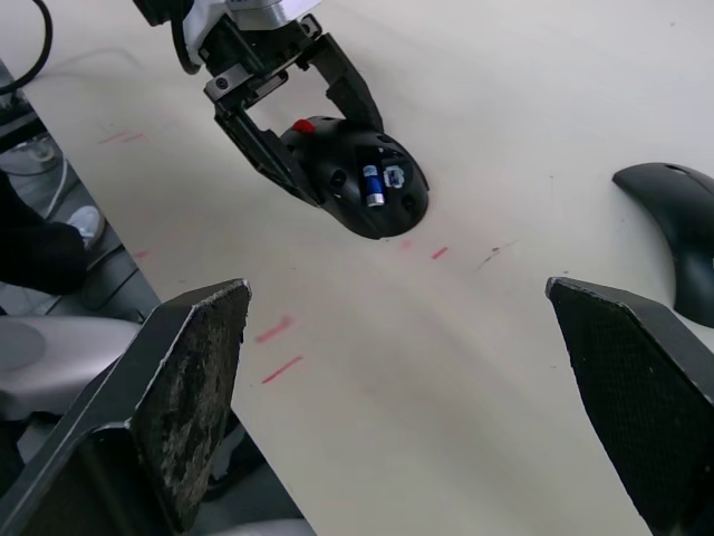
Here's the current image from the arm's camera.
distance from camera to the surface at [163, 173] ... 29.0 centimeters
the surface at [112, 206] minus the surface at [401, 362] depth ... 6.4 centimeters
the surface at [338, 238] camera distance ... 25.4 centimeters
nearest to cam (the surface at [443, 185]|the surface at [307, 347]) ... the surface at [307, 347]
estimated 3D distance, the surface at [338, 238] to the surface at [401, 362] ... 8.3 centimeters
